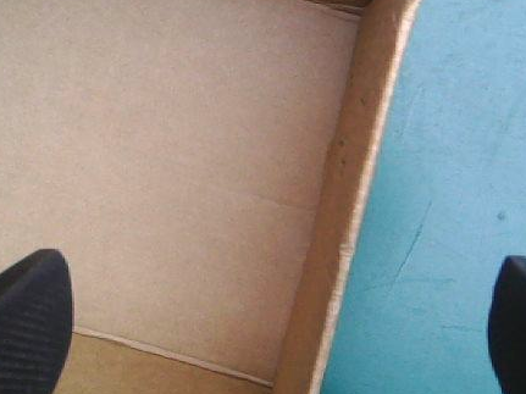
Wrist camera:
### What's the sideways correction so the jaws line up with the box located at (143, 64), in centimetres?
Close to 6.3 cm to the left.

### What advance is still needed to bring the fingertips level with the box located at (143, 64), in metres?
0.169 m or so.

